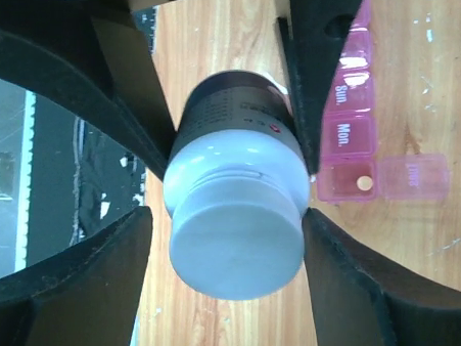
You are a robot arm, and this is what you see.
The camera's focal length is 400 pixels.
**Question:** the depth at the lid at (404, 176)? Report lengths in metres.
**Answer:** about 0.250 m

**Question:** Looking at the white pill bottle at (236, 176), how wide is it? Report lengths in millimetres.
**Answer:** about 48 mm

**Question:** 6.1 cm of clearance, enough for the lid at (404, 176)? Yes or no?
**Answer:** yes

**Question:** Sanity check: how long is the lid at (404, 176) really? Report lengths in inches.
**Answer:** about 3.3 in

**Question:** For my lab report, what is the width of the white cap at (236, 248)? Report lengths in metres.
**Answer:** about 0.036 m

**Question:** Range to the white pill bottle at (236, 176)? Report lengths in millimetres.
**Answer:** about 113 mm

